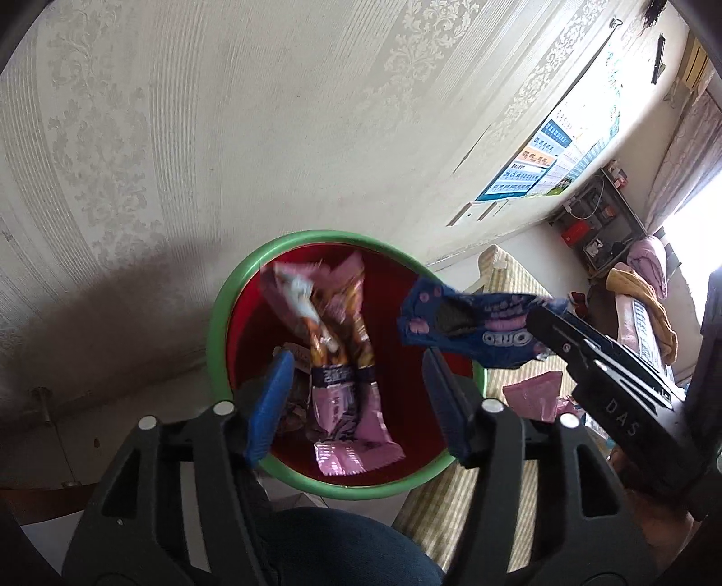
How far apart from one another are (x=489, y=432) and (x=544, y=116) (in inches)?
23.87

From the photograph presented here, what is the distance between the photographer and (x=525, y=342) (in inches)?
6.09

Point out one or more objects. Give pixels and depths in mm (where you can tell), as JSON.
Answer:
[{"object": "blue Oreo wrapper", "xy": [469, 325]}, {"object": "bin", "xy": [216, 325], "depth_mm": 172}, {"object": "patterned wall", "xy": [225, 112], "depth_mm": 162}, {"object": "pink snack wrapper", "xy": [342, 360]}]

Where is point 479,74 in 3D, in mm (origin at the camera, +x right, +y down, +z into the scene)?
(143, -249, 239)

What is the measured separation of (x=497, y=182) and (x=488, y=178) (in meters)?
0.074

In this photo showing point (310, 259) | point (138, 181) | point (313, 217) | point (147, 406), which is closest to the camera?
point (138, 181)

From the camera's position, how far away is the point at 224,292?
0.187m

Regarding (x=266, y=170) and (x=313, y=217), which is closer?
(x=266, y=170)

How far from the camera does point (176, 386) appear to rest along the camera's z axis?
511mm

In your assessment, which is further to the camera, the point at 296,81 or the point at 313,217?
the point at 313,217

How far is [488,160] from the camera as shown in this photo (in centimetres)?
46.3

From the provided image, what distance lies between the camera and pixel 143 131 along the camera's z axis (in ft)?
0.425

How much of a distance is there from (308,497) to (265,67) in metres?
0.726

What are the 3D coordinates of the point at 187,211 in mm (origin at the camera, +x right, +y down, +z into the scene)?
(-164, -68, 222)

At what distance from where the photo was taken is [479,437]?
66mm

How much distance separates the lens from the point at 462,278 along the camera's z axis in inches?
42.96

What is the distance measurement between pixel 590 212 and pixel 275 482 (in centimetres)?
273.0

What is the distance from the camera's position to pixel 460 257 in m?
1.077
